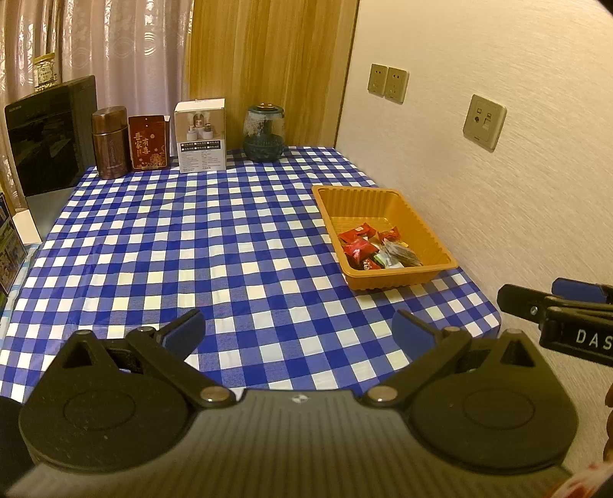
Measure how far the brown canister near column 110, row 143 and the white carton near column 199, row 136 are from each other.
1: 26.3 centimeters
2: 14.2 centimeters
1
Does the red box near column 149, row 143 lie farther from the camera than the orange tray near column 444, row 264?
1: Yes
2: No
1
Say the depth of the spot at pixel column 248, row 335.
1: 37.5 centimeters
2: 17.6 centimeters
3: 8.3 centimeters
1
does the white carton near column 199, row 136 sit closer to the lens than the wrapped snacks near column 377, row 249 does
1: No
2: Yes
1
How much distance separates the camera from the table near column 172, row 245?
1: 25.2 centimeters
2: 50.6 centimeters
2
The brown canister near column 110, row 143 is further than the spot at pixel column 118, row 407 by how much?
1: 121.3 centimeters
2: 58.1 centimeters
2
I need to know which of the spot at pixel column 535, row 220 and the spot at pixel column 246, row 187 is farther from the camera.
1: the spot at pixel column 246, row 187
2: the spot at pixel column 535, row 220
1
